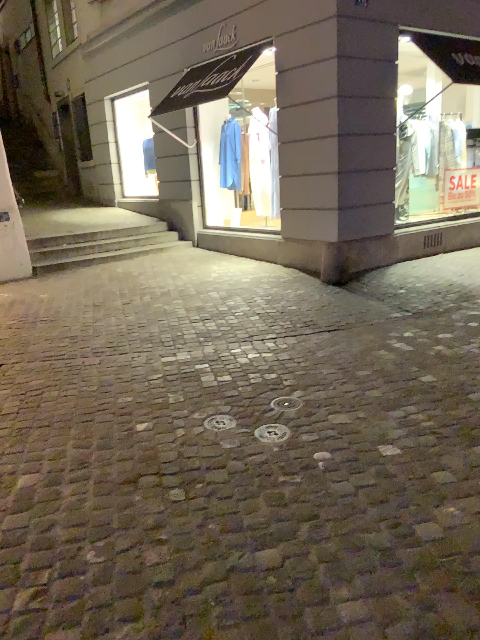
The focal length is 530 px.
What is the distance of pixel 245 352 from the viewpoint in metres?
4.01

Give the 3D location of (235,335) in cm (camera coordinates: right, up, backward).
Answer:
(-3, -19, -449)

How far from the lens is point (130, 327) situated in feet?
16.0

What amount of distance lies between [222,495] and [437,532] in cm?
84

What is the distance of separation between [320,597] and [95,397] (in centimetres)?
201

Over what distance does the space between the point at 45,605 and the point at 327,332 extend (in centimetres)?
313

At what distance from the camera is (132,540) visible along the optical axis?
6.46ft

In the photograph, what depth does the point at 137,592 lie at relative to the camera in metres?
1.72

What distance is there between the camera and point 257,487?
226cm

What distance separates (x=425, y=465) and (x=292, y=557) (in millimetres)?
854

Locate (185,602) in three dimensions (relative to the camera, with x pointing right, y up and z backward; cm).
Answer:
(-17, -91, -167)

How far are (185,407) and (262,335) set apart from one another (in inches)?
59.9

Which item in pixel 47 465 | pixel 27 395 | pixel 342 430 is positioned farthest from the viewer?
pixel 27 395

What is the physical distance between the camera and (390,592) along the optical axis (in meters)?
1.68

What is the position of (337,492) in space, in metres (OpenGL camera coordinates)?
(0.41, -0.74, -2.20)

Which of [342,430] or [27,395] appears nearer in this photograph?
[342,430]

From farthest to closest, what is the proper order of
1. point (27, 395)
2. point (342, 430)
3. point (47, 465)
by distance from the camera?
point (27, 395)
point (342, 430)
point (47, 465)

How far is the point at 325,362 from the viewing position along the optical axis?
3699 mm

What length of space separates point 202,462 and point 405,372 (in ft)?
5.25

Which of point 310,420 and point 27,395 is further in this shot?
point 27,395

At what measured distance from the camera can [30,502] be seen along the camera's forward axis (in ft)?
7.32

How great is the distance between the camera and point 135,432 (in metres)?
2.79
